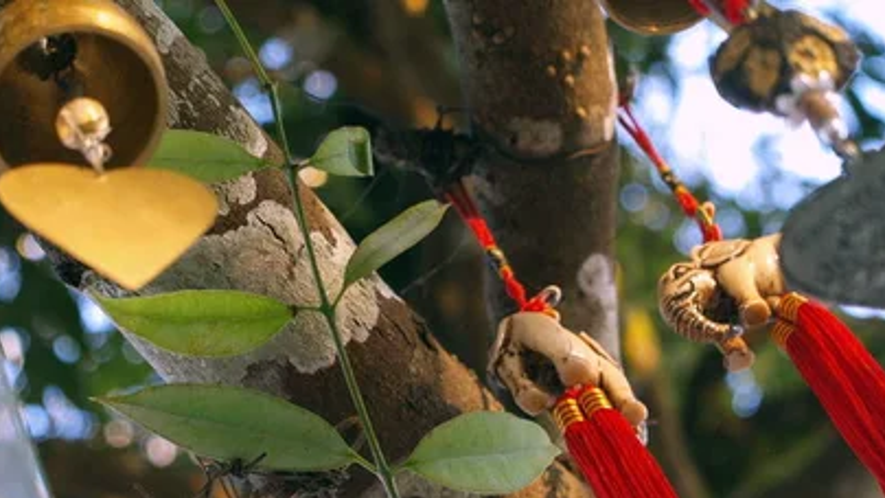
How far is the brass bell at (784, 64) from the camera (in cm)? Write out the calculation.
Endpoints: (708, 60), (859, 60)
Physical size ≈ 3.3 cm
Apparent size = 859 - 708 = 151 px
Focal length ≈ 3940 px
Depth = focal length * physical size / apparent size = 3940 * 3.3 / 151 = 86.1 cm
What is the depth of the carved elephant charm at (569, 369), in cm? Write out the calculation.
Endpoints: (488, 367), (631, 385)
Physical size ≈ 3.4 cm
Apparent size = sqrt((631 - 488)^2 + (385 - 367)^2) = 144 px
Depth = focal length * physical size / apparent size = 3940 * 3.4 / 144 = 93.0 cm
